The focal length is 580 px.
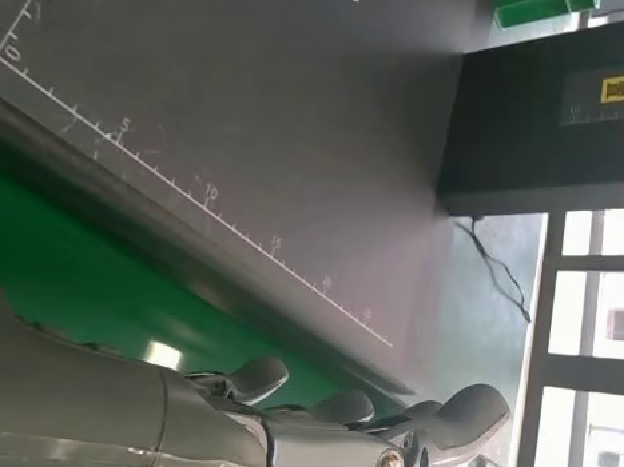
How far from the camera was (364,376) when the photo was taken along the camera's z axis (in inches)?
14.33

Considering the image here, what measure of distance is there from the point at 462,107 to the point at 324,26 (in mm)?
162

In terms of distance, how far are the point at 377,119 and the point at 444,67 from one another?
110mm

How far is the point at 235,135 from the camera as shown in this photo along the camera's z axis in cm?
26.5

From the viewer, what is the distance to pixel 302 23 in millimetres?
303

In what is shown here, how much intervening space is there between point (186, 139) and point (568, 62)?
29.4 cm

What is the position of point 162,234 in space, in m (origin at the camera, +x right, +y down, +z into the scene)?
(-0.060, 0.000, 0.239)

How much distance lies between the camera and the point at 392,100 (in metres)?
0.373

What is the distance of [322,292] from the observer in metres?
0.312

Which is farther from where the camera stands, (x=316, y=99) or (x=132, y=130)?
(x=316, y=99)

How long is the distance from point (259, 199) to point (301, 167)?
37mm

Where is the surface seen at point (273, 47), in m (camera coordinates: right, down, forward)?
(-0.018, -0.090, 0.285)

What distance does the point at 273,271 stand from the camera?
28.2cm

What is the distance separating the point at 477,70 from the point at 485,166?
90mm

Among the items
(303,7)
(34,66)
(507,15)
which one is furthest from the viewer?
(507,15)

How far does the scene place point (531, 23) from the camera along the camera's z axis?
1.855 ft

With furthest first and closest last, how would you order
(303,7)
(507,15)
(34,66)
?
(507,15), (303,7), (34,66)

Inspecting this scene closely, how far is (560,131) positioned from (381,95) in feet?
0.413

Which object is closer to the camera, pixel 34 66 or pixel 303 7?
pixel 34 66

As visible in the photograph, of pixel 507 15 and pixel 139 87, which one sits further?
pixel 507 15

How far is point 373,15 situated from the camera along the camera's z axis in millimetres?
357

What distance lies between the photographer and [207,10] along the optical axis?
25.3 cm

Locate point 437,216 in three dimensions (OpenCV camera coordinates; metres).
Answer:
(0.094, -0.012, 0.424)
